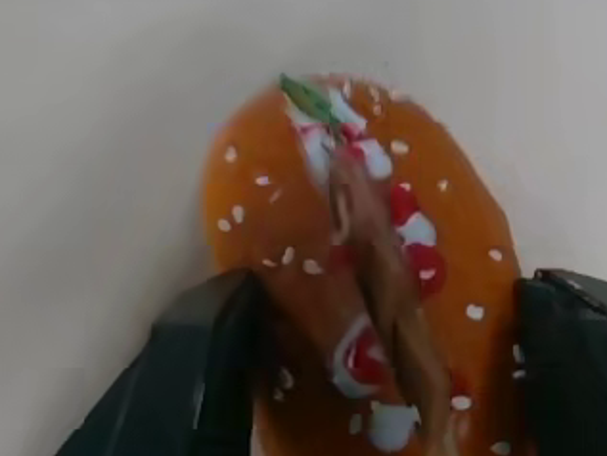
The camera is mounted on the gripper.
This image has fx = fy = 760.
For my depth test, please say which of the point at (303,393) and the point at (129,391) is the farther object. Tell me briefly.
Answer: The point at (303,393), it's more distant.
Camera-to-point at (475,418) range in meters? Tell me briefly.
Answer: The point at (475,418) sits about 0.086 meters away.
What's the distance to the point at (339,265) from the camera position in meters? Tell me briefly.
Answer: 0.091 meters from the camera.
Of the two, the point at (203,194) and the point at (161,439), which is closest to the camera? Tell me briefly.
Answer: That would be the point at (161,439).
Work out how far the point at (493,366) is from the camera's viewpoint. (Unit: meters) Tell me briefly.
Answer: Somewhere near 0.089 meters.
Estimate how far the point at (303,393) lies from the point at (203,194) in the physical scene. (Unit: meters) Tell me briefly.
Answer: About 0.042 meters.
